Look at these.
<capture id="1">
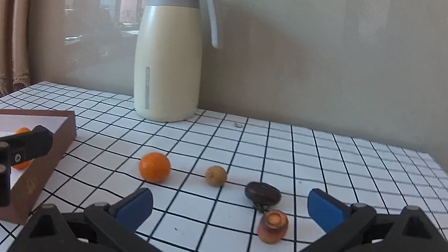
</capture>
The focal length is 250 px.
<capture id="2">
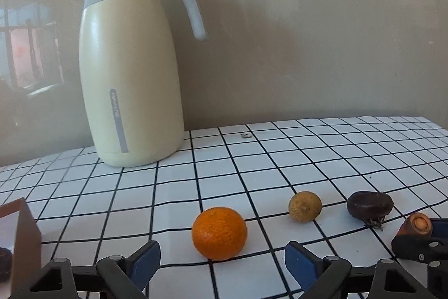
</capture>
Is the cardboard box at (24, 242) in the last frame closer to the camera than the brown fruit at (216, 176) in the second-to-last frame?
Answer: Yes.
